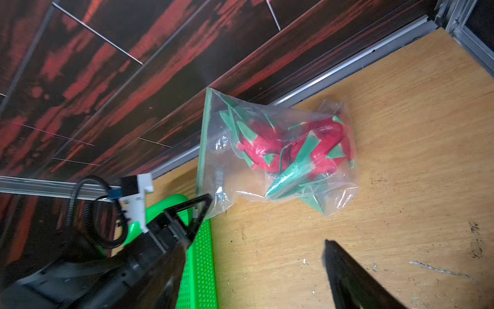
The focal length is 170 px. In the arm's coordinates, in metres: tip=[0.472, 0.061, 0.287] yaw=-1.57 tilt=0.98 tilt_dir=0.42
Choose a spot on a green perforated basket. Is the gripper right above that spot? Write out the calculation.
Green perforated basket: at (198, 285)
Spot straight below the gripper: (330, 237)
Offset right in the image: about -0.243 m
Offset up in the image: about -0.085 m
Image right, in the arm's axes = (cos(yaw), sin(yaw)) = (cos(-1.57), sin(-1.57)) = (0.001, -1.000)
Image up, in the arm's axes = (-sin(yaw), cos(yaw)) = (1.000, 0.001)
Move = offset right * image right + offset up * image up = -0.243 * (0.001, -1.000) + (-0.085) * (1.000, 0.001) = (-0.085, 0.243) m
Target = tip + move = (0.472, 0.061) + (-0.085, 0.243) = (0.387, 0.304) m
Length of the move = sqrt((-0.085)^2 + 0.243^2) = 0.257 m
Lined up (within 0.02 m)? 0.257 >= 0.02, so no
